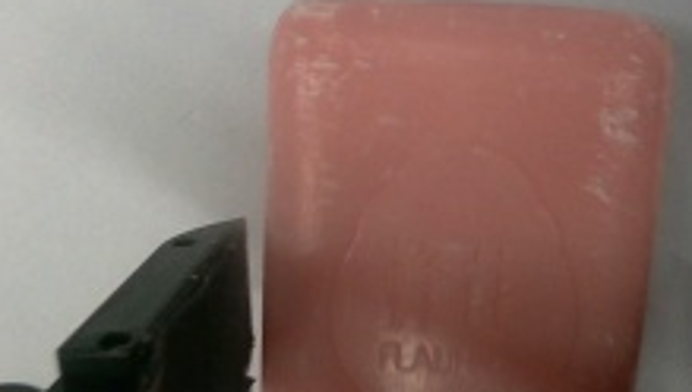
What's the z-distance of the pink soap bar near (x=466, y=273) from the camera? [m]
0.088
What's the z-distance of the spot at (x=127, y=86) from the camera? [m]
0.122
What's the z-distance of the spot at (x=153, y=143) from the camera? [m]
0.123
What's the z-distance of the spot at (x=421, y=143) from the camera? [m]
0.087
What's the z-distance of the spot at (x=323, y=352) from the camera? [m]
0.094
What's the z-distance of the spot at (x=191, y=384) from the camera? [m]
0.076
